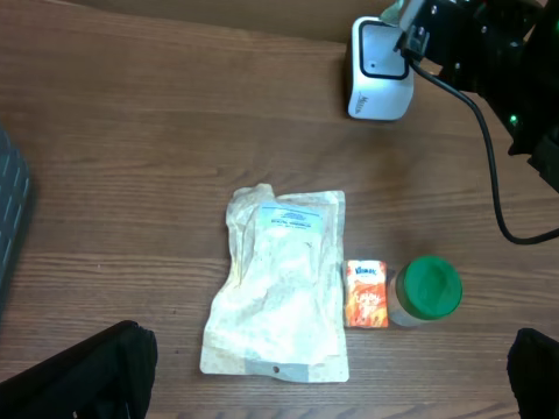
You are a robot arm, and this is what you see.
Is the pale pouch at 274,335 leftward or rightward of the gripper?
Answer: Going by the photo, left.
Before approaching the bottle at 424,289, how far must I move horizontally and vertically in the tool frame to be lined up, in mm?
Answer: Shift 99 millimetres to the right and 174 millimetres down.
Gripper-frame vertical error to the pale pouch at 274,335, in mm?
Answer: You'd move 225 millimetres down.
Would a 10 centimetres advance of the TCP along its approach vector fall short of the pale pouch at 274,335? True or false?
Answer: true
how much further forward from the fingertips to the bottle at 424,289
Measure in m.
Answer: 0.246 metres forward.
